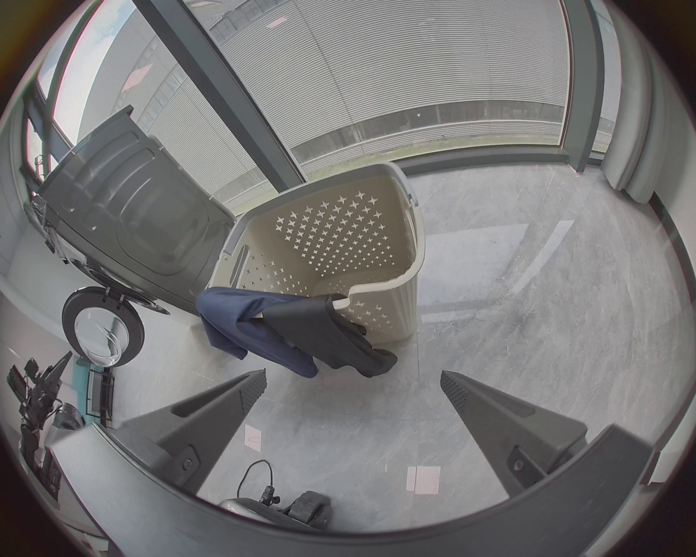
measured depth of the spot at pixel 489,200 = 0.58 m.
the spot at pixel 247,257 camera distance = 0.41 m.
the spot at pixel 479,378 z-depth = 0.36 m.
3D distance between the spot at pixel 310,157 and the spot at pixel 247,257 = 0.70 m.
greater camera distance (the spot at pixel 310,157, the spot at pixel 351,109) = The spot at pixel 310,157.
distance the spot at pixel 479,378 to the spot at pixel 351,109 = 1.03 m.
the spot at pixel 438,423 or the spot at pixel 476,239 in front = The spot at pixel 438,423.
